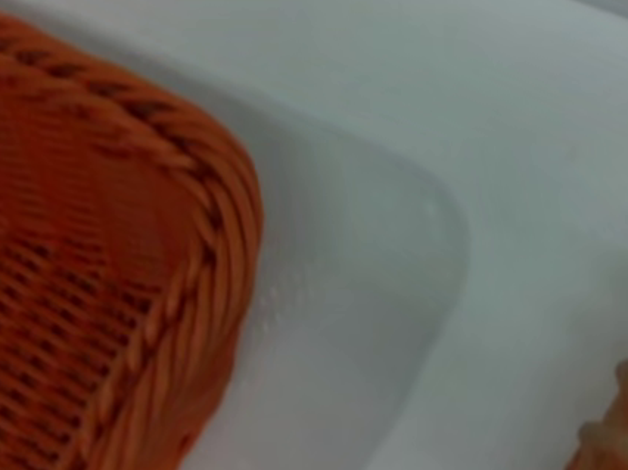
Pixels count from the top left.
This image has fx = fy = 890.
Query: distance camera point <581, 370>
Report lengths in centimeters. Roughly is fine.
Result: 24 cm
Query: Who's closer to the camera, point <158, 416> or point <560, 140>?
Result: point <158, 416>
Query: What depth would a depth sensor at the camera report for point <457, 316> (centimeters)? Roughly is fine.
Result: 25 cm
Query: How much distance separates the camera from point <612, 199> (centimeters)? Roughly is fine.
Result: 26 cm
